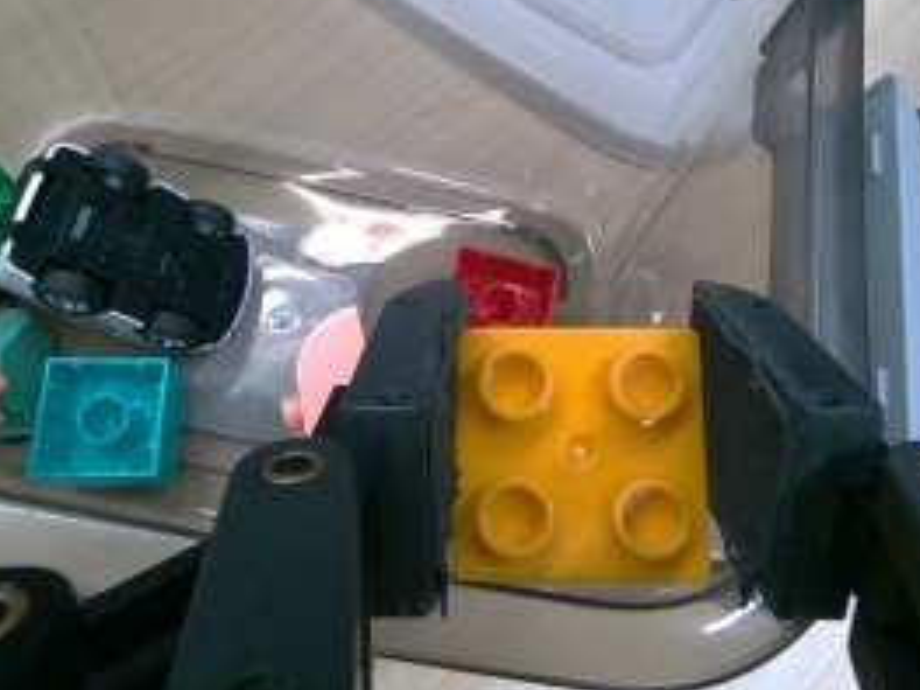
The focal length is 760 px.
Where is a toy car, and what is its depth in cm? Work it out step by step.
Position in the image: (124, 250)
Edges: (102, 323), (155, 182)
Span in the image = √((155 − 102)² + (323 − 182)²) = 151 px
Real span ≈ 4.2 cm
Depth = focal length × real span ÷ span in the image = 760 × 4.2 ÷ 151 = 21.1 cm
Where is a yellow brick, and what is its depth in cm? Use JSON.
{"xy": [575, 453], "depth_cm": 9.9}
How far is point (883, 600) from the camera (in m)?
0.070
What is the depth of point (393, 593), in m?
0.077
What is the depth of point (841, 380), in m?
0.079
